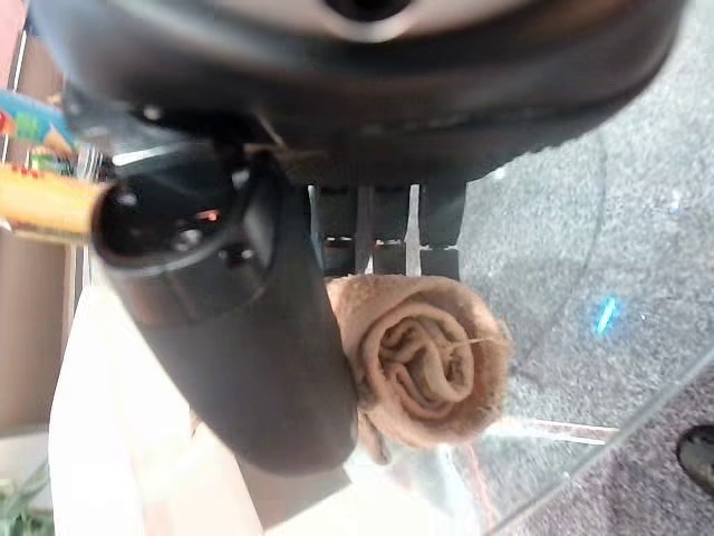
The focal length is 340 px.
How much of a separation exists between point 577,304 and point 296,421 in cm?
46.8

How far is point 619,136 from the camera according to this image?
0.41m

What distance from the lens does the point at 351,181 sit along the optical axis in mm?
70

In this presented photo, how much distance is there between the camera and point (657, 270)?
38.7cm

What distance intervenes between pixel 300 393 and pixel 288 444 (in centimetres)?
1.7

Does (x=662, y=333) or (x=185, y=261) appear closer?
(x=185, y=261)

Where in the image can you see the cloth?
(422, 359)

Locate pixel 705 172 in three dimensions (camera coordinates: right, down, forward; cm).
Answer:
(38.4, -11.3, 36.4)

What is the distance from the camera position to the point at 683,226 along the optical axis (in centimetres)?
37.4

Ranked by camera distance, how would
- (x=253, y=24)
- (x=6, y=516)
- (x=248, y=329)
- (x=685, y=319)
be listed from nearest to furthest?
(x=253, y=24), (x=248, y=329), (x=685, y=319), (x=6, y=516)

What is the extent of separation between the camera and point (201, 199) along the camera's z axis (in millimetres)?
58

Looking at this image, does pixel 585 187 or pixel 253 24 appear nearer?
pixel 253 24

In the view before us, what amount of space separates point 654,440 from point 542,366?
0.433ft

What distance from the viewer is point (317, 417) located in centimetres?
8.1

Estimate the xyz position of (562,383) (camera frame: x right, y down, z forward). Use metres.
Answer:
(0.272, 0.139, 0.441)

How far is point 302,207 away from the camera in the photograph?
2.83 inches

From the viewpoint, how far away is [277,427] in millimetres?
79

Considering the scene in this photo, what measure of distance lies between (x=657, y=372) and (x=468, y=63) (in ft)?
1.61
